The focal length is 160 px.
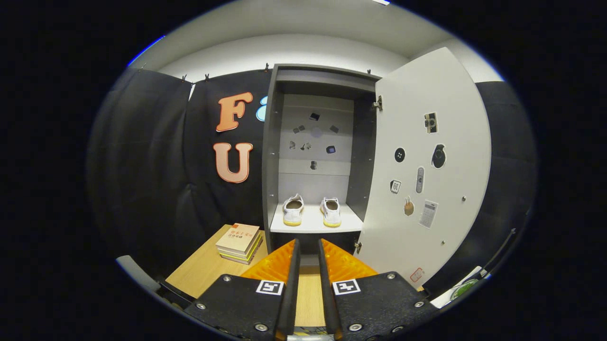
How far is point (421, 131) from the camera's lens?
0.805 feet

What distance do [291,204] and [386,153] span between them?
392mm

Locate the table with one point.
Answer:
(201, 267)

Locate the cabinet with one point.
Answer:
(273,156)

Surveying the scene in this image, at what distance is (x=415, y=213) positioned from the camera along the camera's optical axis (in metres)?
0.26

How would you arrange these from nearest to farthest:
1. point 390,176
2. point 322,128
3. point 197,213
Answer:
point 390,176 < point 322,128 < point 197,213

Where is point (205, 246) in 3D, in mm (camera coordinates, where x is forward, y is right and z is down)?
(648, -572, 454)

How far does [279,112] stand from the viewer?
569mm

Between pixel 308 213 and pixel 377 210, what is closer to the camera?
pixel 377 210

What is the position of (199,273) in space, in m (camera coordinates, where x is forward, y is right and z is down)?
(0.428, -0.485, 0.505)

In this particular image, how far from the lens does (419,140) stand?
0.26 m

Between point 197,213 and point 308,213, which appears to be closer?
point 308,213

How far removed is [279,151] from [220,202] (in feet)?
1.94

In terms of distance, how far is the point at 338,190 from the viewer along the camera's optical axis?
2.514 ft

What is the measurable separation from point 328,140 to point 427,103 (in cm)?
54.4

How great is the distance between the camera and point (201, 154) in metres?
0.85

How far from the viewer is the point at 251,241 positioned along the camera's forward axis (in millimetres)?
655

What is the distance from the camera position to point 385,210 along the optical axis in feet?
1.25

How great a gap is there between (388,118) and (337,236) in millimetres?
630
